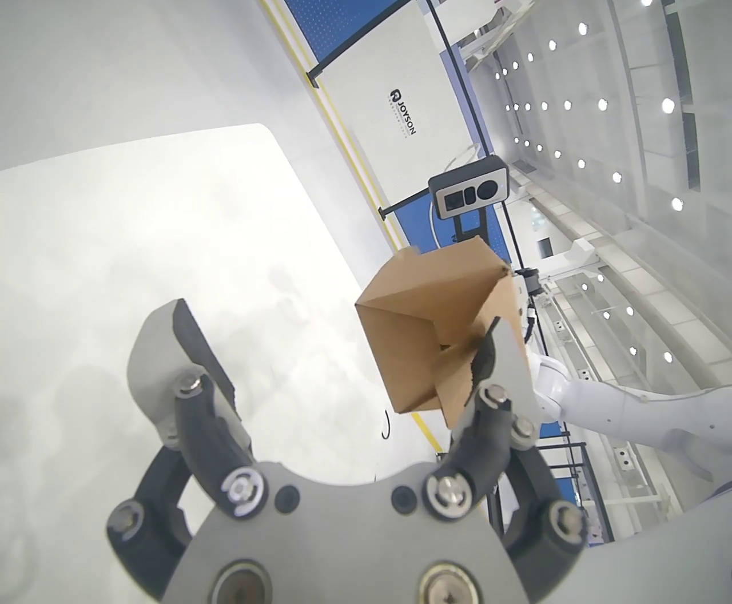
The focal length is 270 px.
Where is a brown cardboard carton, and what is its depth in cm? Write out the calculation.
Location: (428, 309)
Endpoints: (375, 358), (517, 304)
Span in the image = √((517 − 375)² + (358 − 304)²) = 152 px
Real span ≈ 8.2 cm
Depth = focal length × real span ÷ span in the image = 270 × 8.2 ÷ 152 = 14.6 cm
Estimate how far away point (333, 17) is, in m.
2.177
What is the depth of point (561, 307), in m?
5.346
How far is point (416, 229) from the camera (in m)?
3.082
